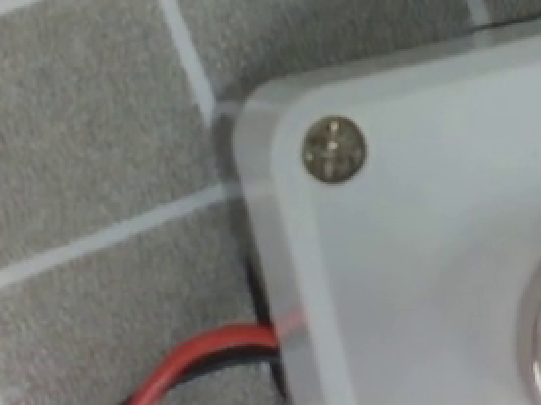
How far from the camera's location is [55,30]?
18.5cm

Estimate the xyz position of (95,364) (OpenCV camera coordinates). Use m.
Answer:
(-0.028, 0.026, 0.192)

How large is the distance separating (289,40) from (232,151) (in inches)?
0.79

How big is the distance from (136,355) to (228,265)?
0.02m

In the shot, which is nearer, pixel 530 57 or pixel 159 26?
pixel 530 57

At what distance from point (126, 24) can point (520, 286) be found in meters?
0.08

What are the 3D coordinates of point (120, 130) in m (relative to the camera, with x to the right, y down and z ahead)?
(-0.024, -0.011, 0.188)

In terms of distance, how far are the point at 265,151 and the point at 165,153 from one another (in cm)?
6.2

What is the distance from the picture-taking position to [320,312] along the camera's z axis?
12.9cm

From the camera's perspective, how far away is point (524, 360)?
0.13m

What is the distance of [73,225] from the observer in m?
0.19

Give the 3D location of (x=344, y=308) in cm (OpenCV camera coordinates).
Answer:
(0.8, 1.2, 12.9)

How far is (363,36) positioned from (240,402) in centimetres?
6.3

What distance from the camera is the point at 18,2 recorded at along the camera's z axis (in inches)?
7.24

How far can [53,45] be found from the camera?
0.609 ft

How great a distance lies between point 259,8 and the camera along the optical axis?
18.9 cm

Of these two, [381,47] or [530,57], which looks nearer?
[530,57]

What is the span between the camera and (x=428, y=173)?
0.13 meters

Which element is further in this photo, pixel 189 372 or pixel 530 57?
pixel 189 372

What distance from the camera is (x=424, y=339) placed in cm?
13.0
